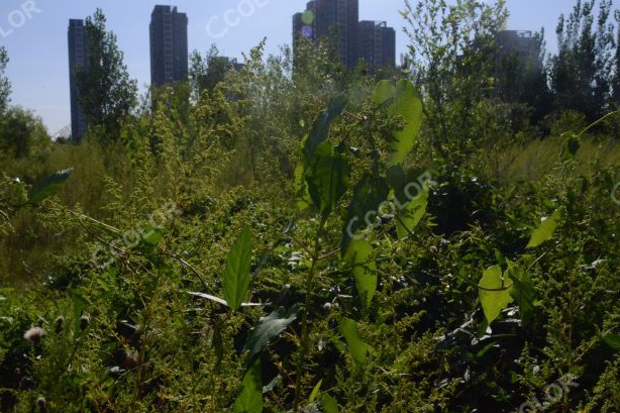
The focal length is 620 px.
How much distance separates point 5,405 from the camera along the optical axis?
218 centimetres

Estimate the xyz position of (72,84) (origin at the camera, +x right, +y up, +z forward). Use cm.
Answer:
(-995, 511, 2594)

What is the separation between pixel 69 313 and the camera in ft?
6.17

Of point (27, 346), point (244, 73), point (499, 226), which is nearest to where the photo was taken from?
point (244, 73)

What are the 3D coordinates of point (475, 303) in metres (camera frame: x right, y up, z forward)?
(0.53, -0.31, 2.03)

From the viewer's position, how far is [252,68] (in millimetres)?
1335

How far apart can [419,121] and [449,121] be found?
13.3 feet

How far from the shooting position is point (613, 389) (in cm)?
136

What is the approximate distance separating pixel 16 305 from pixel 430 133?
361 centimetres

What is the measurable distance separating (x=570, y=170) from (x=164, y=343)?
3.67 feet

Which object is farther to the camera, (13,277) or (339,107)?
(13,277)

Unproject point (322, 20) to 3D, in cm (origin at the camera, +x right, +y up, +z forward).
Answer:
(37, 550, 1860)

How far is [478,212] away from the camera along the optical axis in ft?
11.0

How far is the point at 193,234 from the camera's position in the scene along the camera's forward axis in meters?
1.60

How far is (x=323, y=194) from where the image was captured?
98 cm

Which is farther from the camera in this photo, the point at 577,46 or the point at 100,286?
the point at 577,46

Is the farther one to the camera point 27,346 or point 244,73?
point 27,346

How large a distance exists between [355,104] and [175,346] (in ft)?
2.04

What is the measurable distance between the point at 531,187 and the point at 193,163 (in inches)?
112

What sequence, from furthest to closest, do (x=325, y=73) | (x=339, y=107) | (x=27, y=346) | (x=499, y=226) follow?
(x=325, y=73)
(x=499, y=226)
(x=27, y=346)
(x=339, y=107)

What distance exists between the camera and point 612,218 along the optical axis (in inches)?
92.1

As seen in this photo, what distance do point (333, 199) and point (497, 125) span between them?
16.7ft

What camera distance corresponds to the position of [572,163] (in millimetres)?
1613
